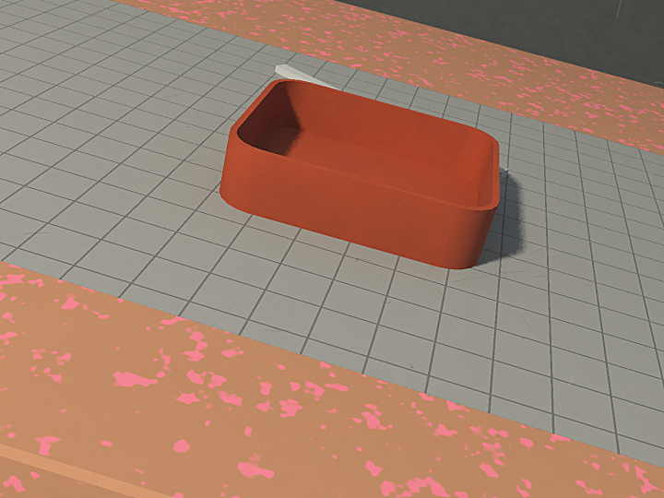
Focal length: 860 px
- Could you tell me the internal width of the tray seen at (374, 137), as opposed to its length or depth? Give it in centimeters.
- 9.7cm
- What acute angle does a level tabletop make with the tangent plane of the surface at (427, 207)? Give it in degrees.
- 90 degrees
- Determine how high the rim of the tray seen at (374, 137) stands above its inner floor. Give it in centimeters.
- 2.5cm
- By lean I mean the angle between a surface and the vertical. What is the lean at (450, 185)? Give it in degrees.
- 90 degrees
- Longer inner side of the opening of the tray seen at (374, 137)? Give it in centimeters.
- 11.0cm
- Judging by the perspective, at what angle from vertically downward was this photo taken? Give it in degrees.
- 62 degrees
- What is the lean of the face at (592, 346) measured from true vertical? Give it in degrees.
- 90 degrees
